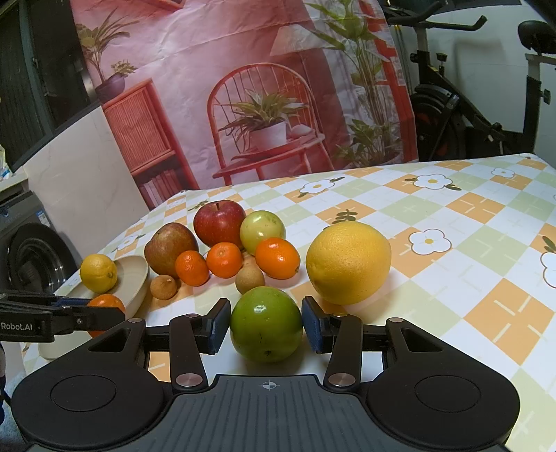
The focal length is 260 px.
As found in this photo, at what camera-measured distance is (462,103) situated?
79.6 cm

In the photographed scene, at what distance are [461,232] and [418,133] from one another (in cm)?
124.0

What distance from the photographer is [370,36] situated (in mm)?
831

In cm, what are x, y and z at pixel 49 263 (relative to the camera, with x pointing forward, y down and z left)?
(101.2, 10.9, 114.2)

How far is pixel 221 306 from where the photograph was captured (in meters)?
0.136

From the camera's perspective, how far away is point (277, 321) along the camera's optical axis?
13.4cm

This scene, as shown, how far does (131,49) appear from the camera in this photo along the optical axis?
0.667 m

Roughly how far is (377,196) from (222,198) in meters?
0.332

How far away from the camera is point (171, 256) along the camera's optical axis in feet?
0.935

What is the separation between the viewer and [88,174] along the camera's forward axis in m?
1.091

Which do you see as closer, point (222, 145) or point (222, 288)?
point (222, 288)

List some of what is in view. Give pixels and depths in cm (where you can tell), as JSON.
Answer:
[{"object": "washing machine", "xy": [31, 254]}, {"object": "green fruit", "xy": [266, 323], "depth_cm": 13.2}]

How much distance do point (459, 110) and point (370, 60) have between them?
0.479 meters

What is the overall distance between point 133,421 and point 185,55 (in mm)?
1044

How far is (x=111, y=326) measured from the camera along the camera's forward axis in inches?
6.93

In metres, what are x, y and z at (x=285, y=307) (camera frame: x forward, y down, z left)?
(0.140, 0.035, -0.011)

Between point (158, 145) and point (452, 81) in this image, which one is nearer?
point (158, 145)

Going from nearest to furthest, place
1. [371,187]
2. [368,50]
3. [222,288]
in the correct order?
1. [222,288]
2. [371,187]
3. [368,50]
